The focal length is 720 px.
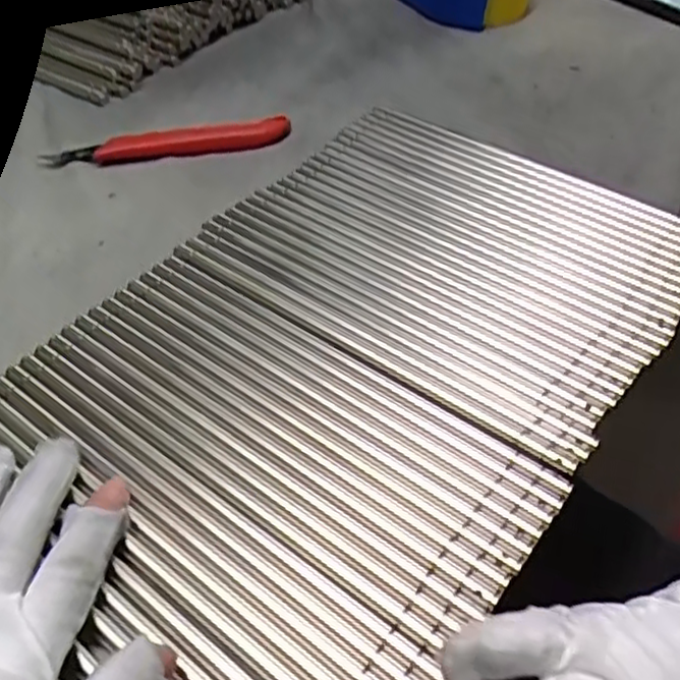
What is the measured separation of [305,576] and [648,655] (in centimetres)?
11.8

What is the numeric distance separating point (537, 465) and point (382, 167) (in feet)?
0.697

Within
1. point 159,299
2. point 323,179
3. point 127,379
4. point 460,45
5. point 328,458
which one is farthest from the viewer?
point 460,45

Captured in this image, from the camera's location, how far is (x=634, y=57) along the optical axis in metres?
0.471

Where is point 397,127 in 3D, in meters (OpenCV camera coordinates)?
(0.037, -0.135, 0.457)

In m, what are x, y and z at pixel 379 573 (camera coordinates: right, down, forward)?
(0.014, 0.084, 0.260)

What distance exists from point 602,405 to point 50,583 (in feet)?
0.741

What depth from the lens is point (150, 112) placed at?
0.489 metres

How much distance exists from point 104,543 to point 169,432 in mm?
60

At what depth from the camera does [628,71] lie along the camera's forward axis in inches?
18.47

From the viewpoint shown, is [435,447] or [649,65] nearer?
[435,447]

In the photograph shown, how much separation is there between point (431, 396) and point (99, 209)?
0.225 metres

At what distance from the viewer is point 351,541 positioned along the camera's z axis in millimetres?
269

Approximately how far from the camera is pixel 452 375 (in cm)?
32.2

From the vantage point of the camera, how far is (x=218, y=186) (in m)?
0.423

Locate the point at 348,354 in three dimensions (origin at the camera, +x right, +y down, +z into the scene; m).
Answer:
(0.004, 0.007, 0.333)

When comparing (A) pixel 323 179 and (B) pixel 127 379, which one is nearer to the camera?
(B) pixel 127 379

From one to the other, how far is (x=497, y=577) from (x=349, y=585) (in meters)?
0.053

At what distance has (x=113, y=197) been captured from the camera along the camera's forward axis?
1.379ft

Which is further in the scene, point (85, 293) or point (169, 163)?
point (169, 163)

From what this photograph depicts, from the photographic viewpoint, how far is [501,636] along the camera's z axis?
21.7 cm

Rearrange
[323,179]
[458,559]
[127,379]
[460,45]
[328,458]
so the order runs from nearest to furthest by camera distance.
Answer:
[458,559], [328,458], [127,379], [323,179], [460,45]

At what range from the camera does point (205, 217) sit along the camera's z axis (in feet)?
1.325
